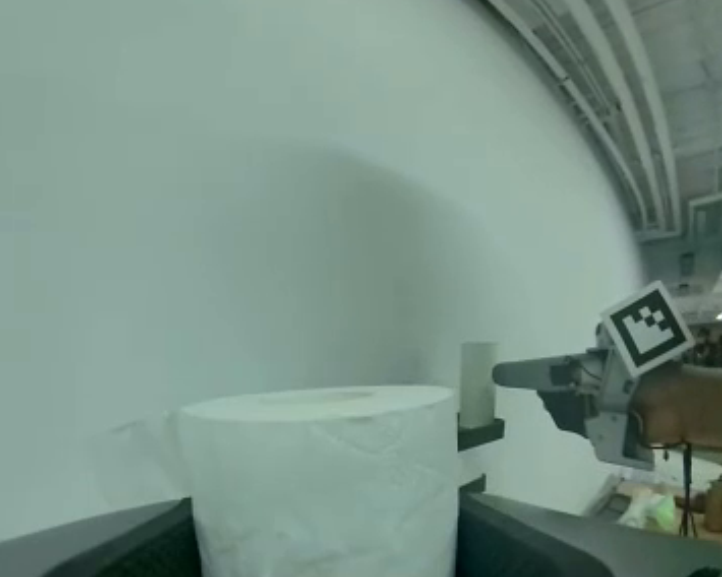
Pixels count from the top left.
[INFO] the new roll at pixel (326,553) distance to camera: 0.05 m
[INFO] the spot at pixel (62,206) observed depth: 0.18 m
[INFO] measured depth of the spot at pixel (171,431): 0.20 m
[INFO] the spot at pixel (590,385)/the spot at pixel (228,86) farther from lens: the spot at pixel (228,86)
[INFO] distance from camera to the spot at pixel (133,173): 0.23 m
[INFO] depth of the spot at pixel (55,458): 0.14 m
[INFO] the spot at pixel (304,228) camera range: 0.32 m
